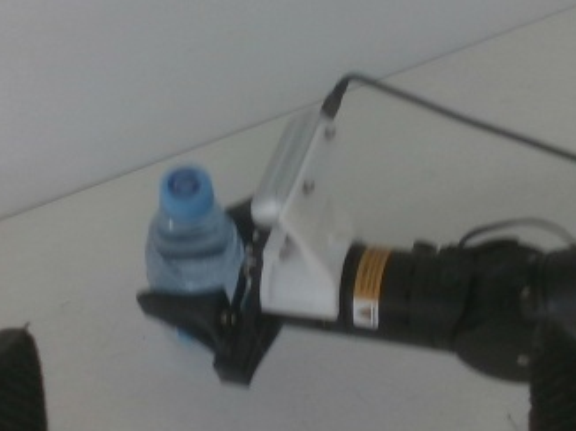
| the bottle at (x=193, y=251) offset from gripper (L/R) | 4cm to the left |
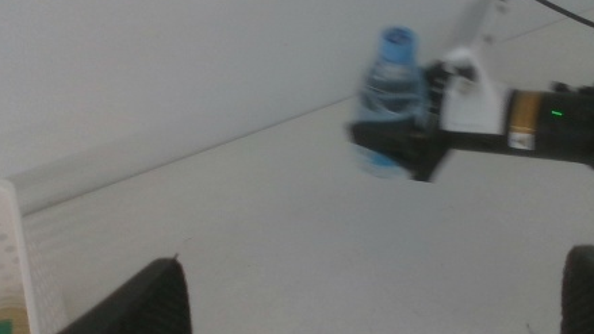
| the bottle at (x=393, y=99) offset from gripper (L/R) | 3cm to the right |
